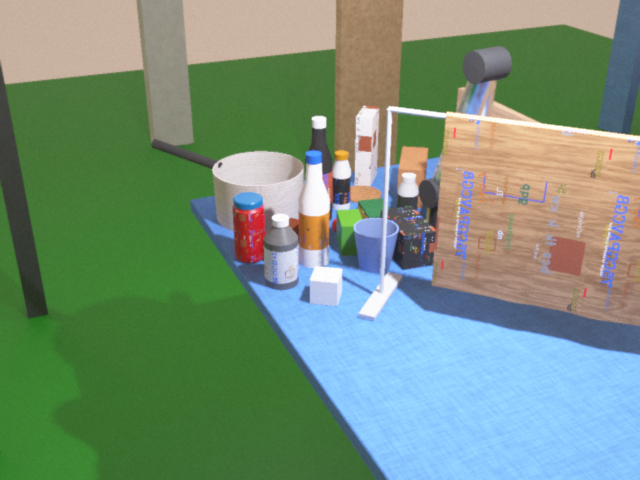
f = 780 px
Looking at this photo, is the block near (326, 286) or point (33, 343) farther from where the picture was taken? -> point (33, 343)
Looking at this photo, is point (353, 195) or point (484, 77) farther from where the picture was taken? -> point (353, 195)
Looking at this photo, is point (450, 108) or point (462, 370) farther from where the picture was taken? -> point (450, 108)
Looking at this photo, is point (184, 70) or the bottle near (281, 255) farther from where the picture was taken? -> point (184, 70)
How far is point (276, 222) from where the picture was taken (m)? Digits only. -> 1.43
